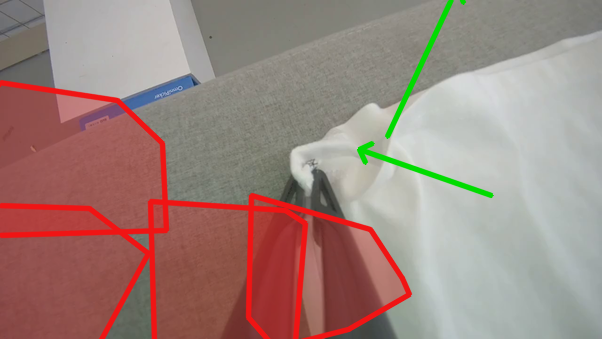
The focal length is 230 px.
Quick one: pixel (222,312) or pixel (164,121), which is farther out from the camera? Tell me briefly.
Farther: pixel (164,121)

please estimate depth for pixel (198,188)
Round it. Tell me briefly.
11 centimeters, roughly.

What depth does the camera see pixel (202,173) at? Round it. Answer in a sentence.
It's about 11 centimeters away.

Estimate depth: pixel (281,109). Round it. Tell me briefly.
Estimated at 12 centimeters.

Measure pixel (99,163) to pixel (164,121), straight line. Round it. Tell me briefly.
Estimated: 4 centimeters.

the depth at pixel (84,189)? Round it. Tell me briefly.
12 centimeters, roughly.

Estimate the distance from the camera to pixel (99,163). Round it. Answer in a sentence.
It's roughly 12 centimeters from the lens.

